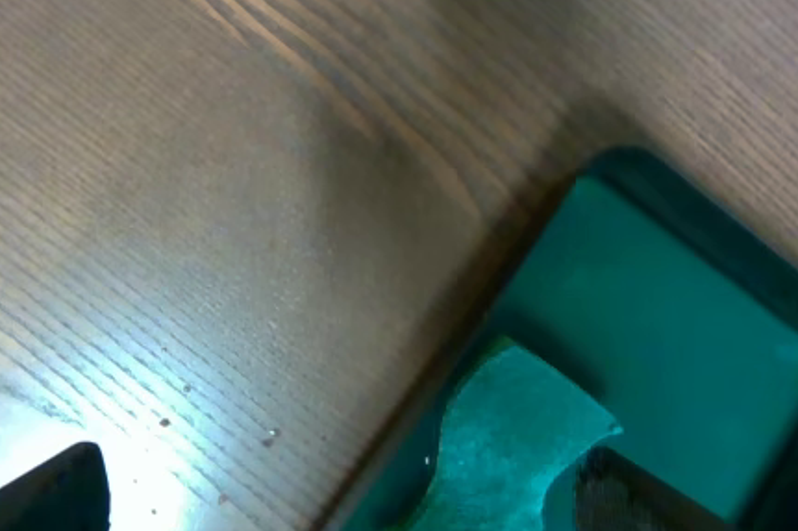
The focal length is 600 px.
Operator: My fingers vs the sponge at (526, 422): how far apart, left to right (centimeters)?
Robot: Right by 8.0 cm
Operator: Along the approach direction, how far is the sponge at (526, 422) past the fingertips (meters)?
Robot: 0.133 m
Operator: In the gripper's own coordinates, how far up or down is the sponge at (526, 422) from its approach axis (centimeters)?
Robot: Down by 10.3 cm
